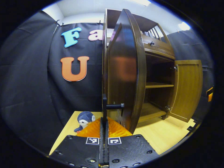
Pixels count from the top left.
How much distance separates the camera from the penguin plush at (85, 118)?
around 30.7 centimetres
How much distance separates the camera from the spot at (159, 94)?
around 60.6 centimetres
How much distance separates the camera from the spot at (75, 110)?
around 73.2 centimetres
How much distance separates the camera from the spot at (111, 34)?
around 30.5 centimetres
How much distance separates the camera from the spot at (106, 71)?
around 34.1 centimetres
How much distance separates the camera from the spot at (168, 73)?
around 49.1 centimetres
